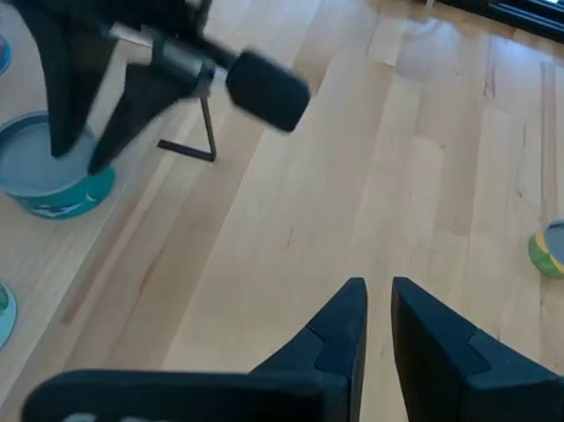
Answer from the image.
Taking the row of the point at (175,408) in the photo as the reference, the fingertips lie above it.
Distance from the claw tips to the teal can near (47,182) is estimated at 23.2 cm.
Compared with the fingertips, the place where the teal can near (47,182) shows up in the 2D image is higher.
